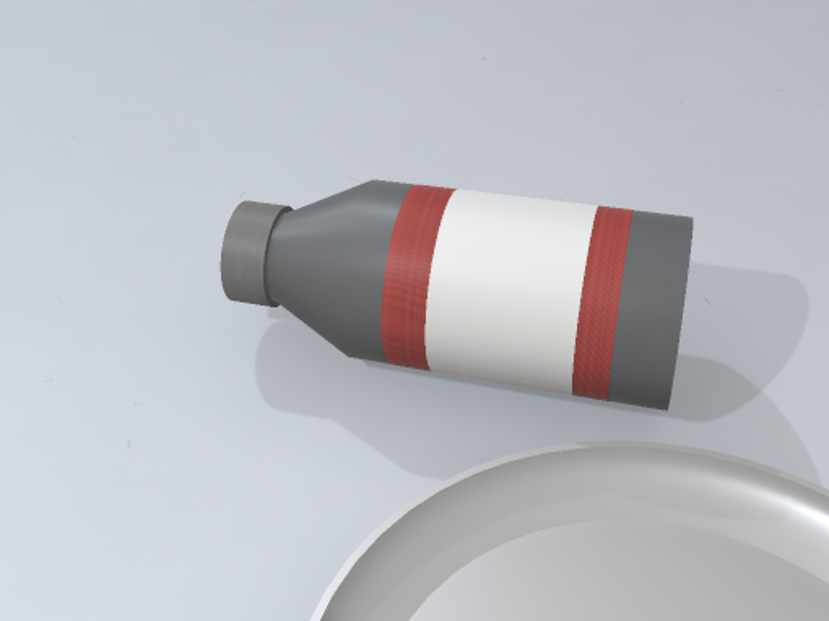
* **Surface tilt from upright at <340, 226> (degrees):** 54
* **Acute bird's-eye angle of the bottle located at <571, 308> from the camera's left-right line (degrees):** 14
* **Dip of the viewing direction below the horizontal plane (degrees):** 40
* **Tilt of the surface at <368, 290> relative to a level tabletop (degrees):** 64
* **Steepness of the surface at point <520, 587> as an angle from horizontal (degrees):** 0
